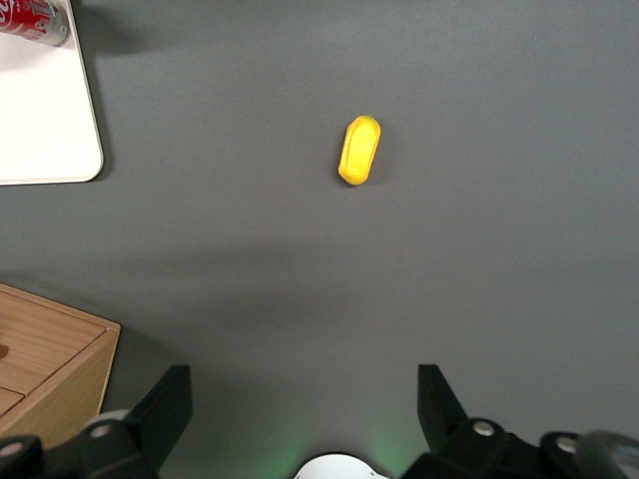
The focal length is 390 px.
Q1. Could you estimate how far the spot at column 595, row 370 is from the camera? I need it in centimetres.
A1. Around 58 centimetres

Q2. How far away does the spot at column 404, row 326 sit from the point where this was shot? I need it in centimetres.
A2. Around 57 centimetres

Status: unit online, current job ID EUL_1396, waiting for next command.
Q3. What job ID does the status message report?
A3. EUL_1396

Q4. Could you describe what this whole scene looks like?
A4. A plain grey surface is seen from above, with a small yellow object lying on it. A white tray-like item with a red can on it is in the upper left corner, and a wooden box or drawer unit sits below it. Black gripper fingers reach in from the bottom, with a white rounded shape between them.

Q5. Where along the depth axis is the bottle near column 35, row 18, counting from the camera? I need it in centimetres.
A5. Around 41 centimetres

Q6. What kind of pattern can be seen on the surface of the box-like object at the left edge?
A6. Light brown wood grain

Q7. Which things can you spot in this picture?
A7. A red can, a white tray-like object, a small yellow object, a wooden box, black gripper fingers and a white rounded shape.

